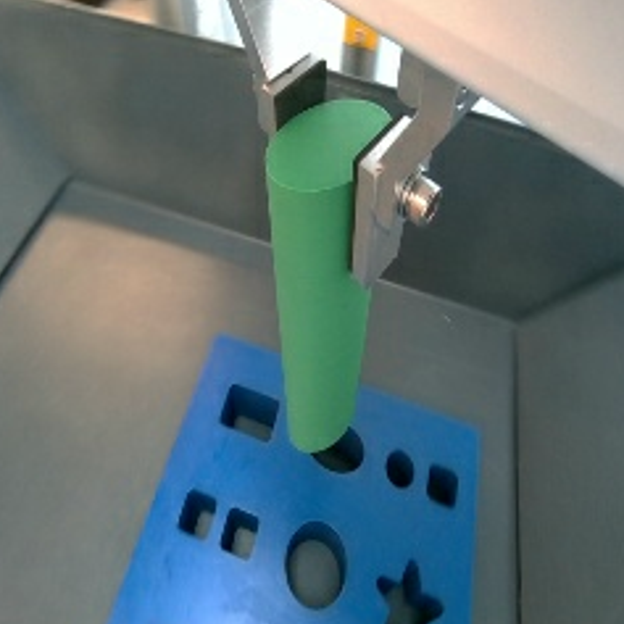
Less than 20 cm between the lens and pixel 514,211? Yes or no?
no

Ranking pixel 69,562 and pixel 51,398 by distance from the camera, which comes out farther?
Pixel 51,398.

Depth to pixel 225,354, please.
About 34.9 cm.

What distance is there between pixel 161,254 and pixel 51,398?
Around 15.3 cm.

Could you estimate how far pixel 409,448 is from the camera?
Looks like 32.2 cm.

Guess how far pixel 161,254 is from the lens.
I'd estimate 45.5 cm.

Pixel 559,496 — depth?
About 33.1 cm.

